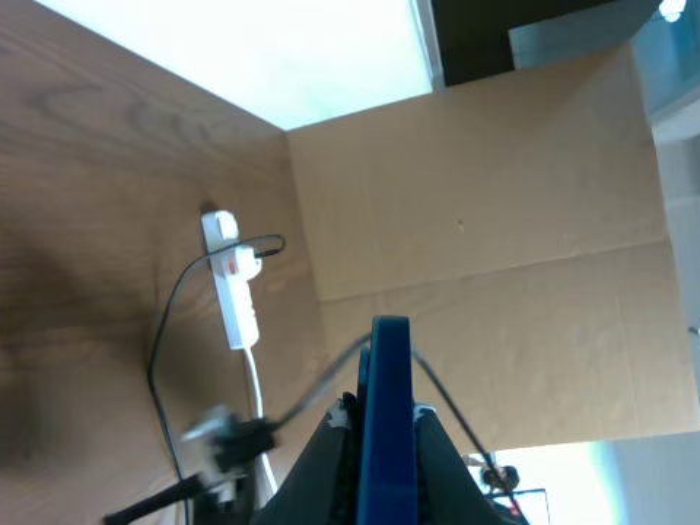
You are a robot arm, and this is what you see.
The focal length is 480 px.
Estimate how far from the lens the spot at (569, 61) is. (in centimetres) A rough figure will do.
93 centimetres
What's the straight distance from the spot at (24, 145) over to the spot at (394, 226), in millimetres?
731 millimetres
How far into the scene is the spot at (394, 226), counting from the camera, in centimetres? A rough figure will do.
106 centimetres
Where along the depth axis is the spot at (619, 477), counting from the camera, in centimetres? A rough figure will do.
311 centimetres
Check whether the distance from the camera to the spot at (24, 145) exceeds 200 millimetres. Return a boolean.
true
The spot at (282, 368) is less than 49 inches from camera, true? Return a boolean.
true
